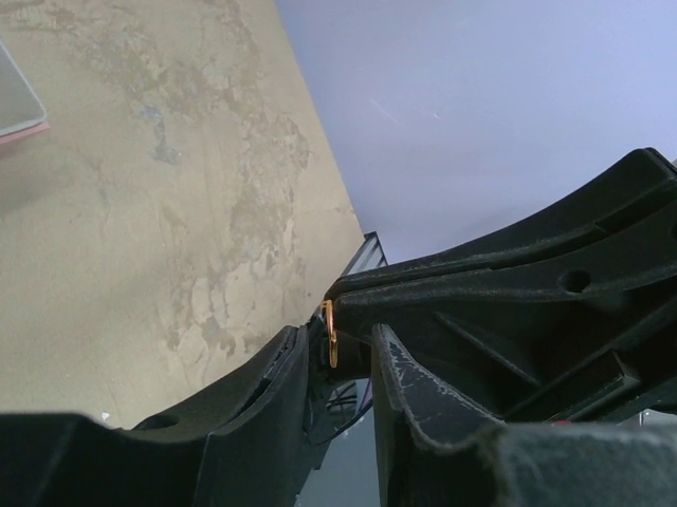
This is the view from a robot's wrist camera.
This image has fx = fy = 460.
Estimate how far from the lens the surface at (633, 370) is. Close to 0.143 metres.
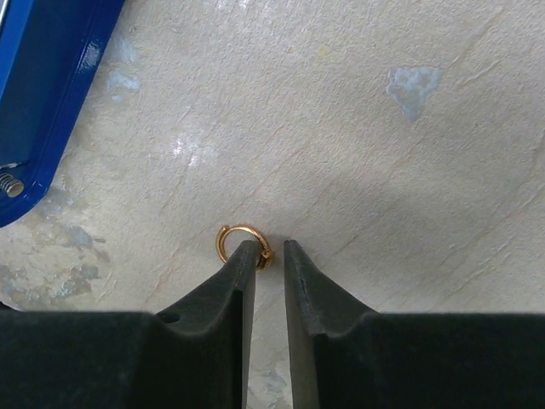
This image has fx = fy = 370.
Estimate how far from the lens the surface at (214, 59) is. Close to 0.132 metres.
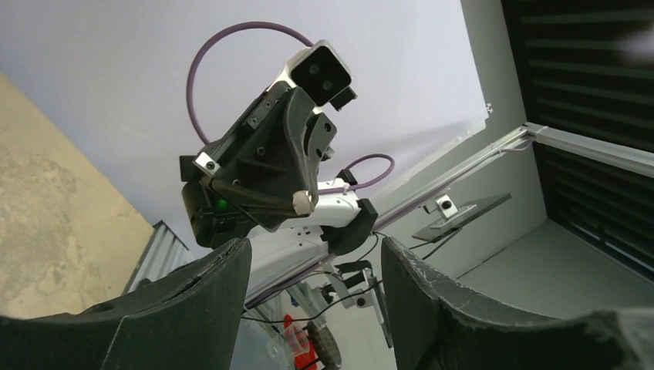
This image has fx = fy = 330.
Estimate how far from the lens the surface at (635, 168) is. Close to 0.652 metres.
